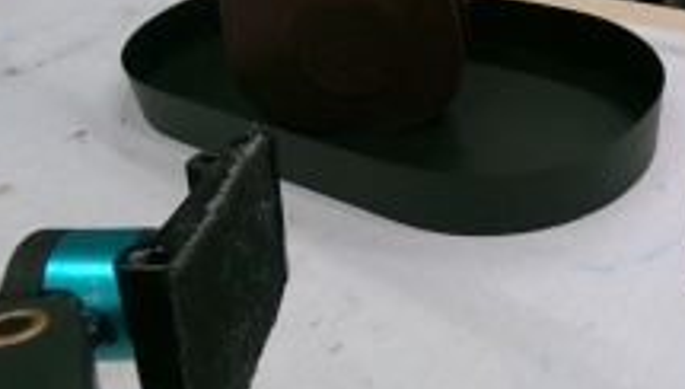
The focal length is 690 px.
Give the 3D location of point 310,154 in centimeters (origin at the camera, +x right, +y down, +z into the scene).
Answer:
(-1.2, -1.6, 29.4)

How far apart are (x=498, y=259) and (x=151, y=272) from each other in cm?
19.1

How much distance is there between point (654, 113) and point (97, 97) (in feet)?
1.028

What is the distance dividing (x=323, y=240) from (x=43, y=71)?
28.0 cm

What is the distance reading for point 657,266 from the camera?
234 millimetres

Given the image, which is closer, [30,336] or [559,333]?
[30,336]

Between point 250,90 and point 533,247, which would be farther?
point 250,90

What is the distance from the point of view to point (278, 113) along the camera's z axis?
34.2cm

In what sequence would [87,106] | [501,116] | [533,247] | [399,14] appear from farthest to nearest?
[87,106] > [501,116] > [399,14] > [533,247]

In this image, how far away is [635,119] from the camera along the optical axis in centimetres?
30.9

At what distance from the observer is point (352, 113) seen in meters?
0.332

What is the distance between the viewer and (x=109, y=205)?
13.01 inches

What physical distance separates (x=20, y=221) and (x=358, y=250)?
0.533ft

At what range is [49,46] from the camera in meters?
0.506

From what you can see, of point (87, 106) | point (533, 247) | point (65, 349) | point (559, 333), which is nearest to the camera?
point (65, 349)

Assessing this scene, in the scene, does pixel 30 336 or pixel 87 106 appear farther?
pixel 87 106

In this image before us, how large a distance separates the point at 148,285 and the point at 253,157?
35 mm

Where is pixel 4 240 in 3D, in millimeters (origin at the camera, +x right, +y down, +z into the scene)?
(-146, 21, 323)

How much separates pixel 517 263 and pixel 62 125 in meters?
0.273

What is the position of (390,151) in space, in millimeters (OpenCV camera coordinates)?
(23, -20, 325)

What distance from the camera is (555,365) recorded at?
0.210 m

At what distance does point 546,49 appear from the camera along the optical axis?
0.362 metres

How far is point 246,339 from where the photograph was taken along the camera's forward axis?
104 mm
